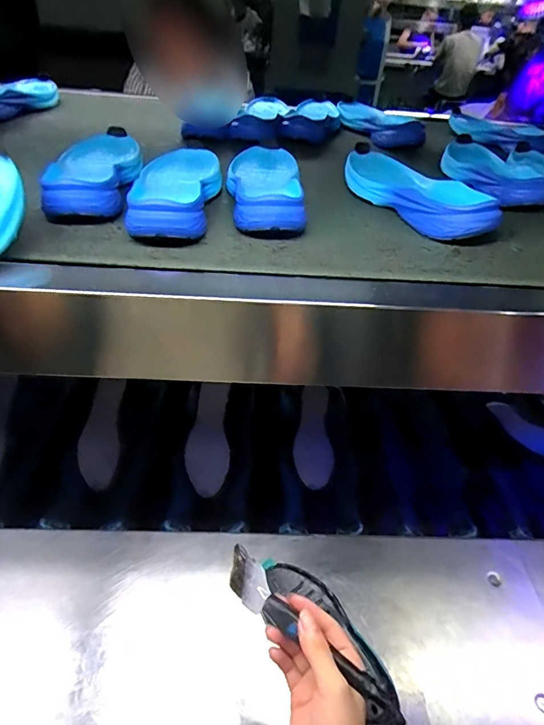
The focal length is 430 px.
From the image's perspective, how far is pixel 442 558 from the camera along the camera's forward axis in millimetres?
604

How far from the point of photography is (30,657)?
1.624 feet

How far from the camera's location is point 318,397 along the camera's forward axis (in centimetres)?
75.0

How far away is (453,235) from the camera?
0.450 metres

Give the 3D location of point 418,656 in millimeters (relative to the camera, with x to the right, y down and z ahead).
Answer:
(179, 358, 525)

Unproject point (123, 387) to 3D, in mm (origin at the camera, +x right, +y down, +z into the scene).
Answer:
(-243, 41, 706)

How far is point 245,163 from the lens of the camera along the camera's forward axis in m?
0.550

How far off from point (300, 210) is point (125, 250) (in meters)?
0.174

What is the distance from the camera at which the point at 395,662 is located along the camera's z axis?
0.518 metres

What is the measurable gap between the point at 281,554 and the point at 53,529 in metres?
0.315

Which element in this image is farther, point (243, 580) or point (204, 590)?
point (204, 590)

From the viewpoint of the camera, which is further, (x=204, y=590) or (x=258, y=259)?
(x=204, y=590)

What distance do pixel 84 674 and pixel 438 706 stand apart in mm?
402

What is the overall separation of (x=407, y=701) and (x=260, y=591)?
273 mm

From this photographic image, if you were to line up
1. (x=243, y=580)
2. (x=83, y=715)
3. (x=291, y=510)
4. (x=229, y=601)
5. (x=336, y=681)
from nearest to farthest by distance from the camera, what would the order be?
(x=336, y=681), (x=243, y=580), (x=83, y=715), (x=229, y=601), (x=291, y=510)

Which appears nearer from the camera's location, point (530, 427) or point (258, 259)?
point (258, 259)

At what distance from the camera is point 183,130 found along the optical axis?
0.624m

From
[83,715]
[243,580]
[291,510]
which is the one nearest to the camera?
[243,580]

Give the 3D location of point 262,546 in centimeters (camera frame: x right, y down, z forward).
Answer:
(-1.4, 25.5, 59.5)

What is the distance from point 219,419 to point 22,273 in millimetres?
432

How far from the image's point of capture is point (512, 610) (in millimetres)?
568

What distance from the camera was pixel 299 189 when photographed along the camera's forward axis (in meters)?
0.454

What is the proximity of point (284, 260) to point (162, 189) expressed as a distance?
171mm
